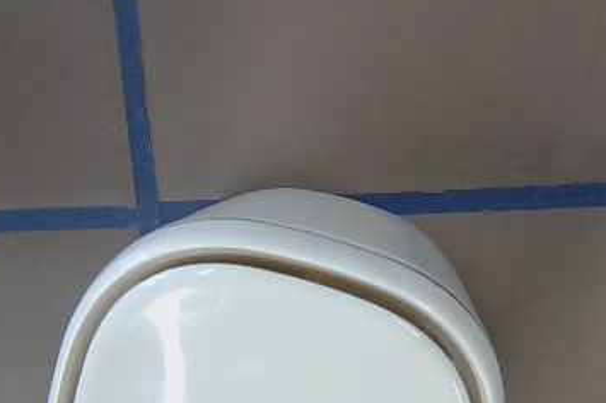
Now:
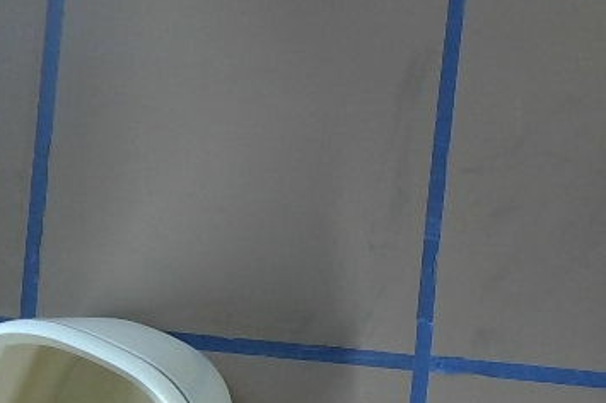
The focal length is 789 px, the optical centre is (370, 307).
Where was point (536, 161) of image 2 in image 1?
out of view
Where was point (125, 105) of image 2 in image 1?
out of view
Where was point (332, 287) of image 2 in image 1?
[579, 95]
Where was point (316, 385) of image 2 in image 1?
[566, 241]
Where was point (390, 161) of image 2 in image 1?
out of view
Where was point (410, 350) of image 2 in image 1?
out of view
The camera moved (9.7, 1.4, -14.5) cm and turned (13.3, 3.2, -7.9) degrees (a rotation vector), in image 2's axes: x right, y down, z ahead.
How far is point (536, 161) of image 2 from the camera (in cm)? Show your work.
In image 1: out of view, so can't triangulate
Estimated depth ≈ 47.9 cm
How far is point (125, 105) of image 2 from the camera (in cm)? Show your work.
In image 1: out of view, so can't triangulate
Estimated depth ≈ 47.9 cm
